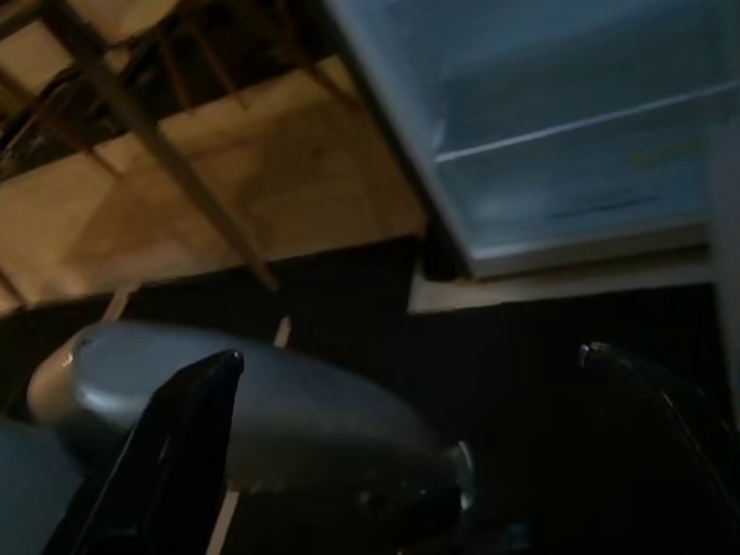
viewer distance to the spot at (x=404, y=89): 81 cm
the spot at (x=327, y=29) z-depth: 72 cm
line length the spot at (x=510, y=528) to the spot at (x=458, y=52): 65 cm
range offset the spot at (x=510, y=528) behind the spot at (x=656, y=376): 65 cm
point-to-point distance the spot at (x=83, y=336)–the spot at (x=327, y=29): 55 cm
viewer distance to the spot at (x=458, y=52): 82 cm
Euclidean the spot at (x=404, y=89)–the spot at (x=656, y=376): 78 cm
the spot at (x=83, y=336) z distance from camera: 30 cm
